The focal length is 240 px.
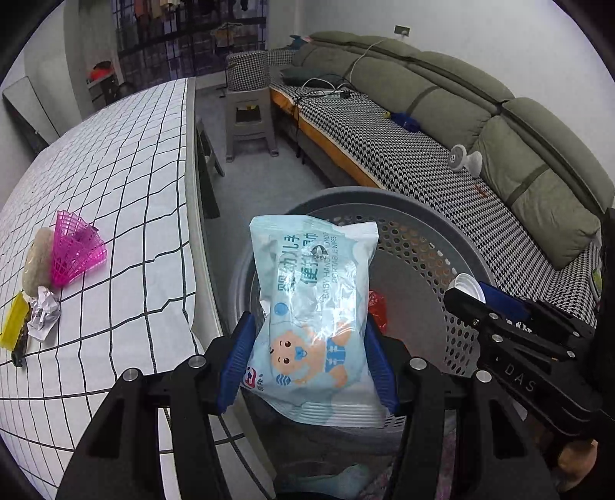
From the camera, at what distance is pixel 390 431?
132mm

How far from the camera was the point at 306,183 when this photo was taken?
1.37 meters

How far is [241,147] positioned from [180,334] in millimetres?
1750

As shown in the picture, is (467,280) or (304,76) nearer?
(467,280)

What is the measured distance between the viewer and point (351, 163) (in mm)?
878

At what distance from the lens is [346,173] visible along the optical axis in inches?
38.72

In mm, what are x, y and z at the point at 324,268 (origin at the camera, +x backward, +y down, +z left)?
(-103, 4, -7)

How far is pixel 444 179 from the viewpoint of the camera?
2.478 ft

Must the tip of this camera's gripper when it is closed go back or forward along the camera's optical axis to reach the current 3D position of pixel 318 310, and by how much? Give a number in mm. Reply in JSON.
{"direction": "back", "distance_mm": 34}

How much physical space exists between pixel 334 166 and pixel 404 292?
890mm

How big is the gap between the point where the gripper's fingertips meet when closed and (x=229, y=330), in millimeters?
65

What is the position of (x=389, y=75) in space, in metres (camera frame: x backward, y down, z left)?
(-1.098, -1.159, -0.522)

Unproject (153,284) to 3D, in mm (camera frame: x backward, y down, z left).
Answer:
(-147, 20, 114)

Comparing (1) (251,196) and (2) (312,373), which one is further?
(1) (251,196)

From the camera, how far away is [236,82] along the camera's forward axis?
1091mm

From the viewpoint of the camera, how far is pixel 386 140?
0.87 m

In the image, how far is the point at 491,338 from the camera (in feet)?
0.28

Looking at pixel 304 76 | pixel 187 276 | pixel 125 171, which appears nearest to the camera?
pixel 187 276

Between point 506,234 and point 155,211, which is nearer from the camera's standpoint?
point 155,211

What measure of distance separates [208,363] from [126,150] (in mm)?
392

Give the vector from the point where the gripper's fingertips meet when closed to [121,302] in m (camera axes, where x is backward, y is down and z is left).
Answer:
(-0.006, 0.000, 0.143)

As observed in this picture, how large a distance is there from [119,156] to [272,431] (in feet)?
1.36

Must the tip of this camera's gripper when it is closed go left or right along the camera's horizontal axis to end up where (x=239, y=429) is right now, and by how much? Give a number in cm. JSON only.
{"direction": "left", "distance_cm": 3.5}

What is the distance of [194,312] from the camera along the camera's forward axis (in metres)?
0.13

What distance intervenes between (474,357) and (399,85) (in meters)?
1.49

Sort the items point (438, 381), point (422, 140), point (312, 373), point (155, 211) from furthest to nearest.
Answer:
point (422, 140), point (155, 211), point (312, 373), point (438, 381)

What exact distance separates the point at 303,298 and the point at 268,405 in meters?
0.09
